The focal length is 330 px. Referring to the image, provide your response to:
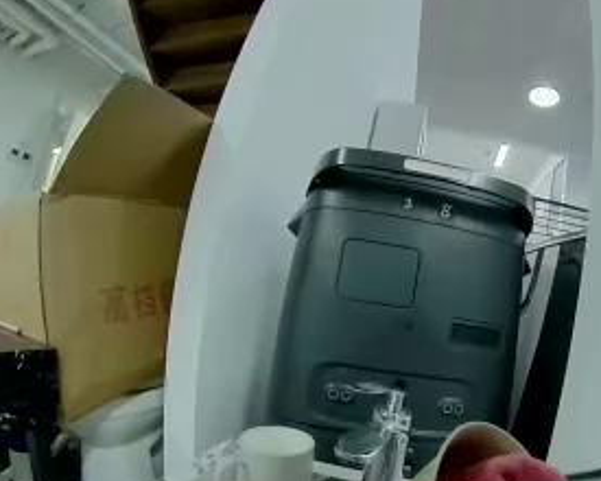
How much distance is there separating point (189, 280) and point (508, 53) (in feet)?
13.538

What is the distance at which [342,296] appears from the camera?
658mm

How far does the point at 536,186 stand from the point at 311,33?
3.840 m

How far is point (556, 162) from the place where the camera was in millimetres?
3464

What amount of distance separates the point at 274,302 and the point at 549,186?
4100 millimetres

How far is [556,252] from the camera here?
83.0 centimetres

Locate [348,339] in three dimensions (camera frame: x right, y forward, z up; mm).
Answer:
(89, 632, -194)

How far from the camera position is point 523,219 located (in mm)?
639

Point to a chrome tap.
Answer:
[381, 444]

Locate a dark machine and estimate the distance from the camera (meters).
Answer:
[405,300], 0.622 meters

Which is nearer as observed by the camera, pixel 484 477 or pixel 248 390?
pixel 484 477

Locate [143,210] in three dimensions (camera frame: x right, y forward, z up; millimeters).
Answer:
(-396, 880, 83)

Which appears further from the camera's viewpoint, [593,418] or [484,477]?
[593,418]

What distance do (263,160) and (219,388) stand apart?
57.7 cm

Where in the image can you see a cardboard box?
[103, 267]

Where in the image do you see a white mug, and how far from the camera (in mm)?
[265, 477], 296 mm

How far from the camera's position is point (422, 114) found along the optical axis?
186.3cm

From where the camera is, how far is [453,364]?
1.884 ft

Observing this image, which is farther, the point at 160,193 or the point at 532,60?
the point at 532,60

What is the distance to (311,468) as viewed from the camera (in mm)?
321

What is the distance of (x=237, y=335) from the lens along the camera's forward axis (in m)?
0.849
